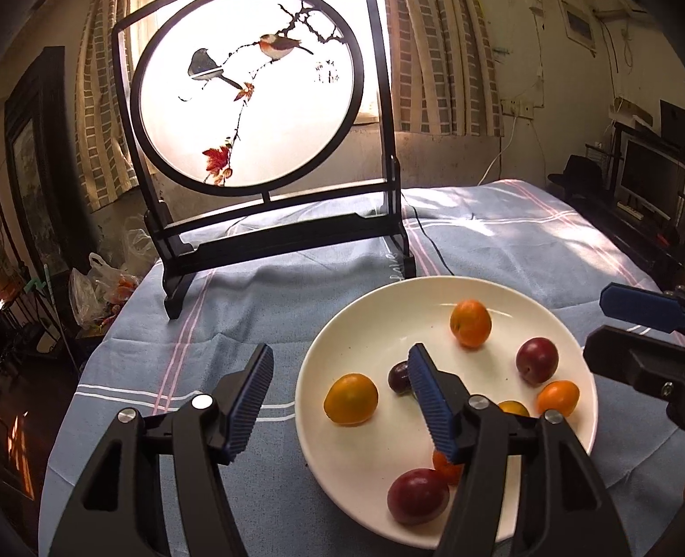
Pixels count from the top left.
| farther item, the surface at (365, 340) vs the surface at (261, 442) | The surface at (365, 340) |
| the surface at (415, 83) distance from viewpoint | 70.1 centimetres |
| the surface at (324, 465) camera distance | 14.6 centimetres |
| the surface at (317, 114) depth from viewpoint | 29.2 centimetres |
